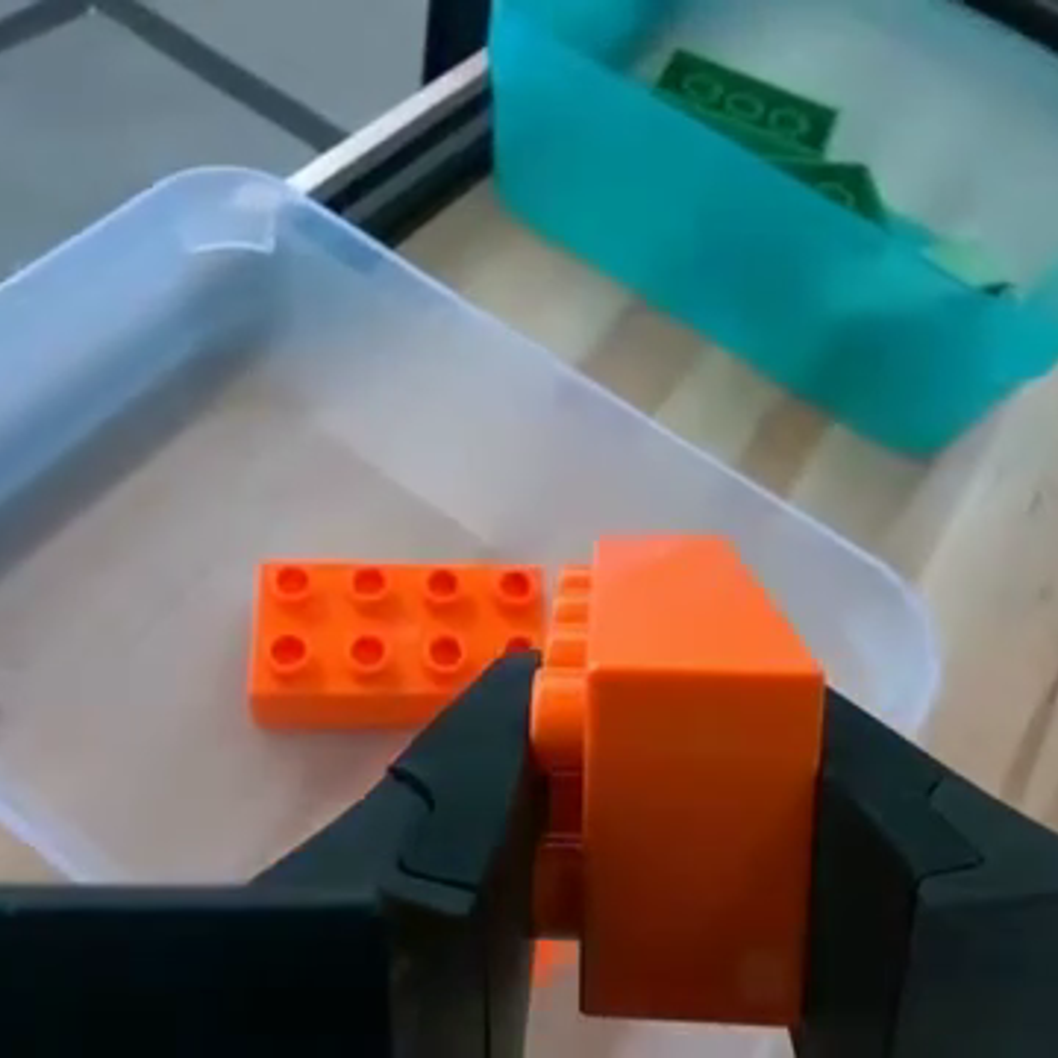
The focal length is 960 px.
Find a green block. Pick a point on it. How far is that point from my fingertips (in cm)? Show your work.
Where the fingertips would meet: pixel (647, 703), depth: about 11.0 cm
Green block: pixel (724, 92), depth: about 33.7 cm
Ahead = object depth - fingertip depth = 33.7 - 11.0 = 22.7 cm
Right of the fingertips: about 4.9 cm
Down from the fingertips: about -17.7 cm
Total distance = sqrt(ahead^2 + right^2 + down^2) = sqrt(22.7^2 + 4.9^2 + (-17.7)^2) = 29.2 cm
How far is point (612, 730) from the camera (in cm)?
7.6
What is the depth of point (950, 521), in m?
0.278
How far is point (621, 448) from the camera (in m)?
0.199
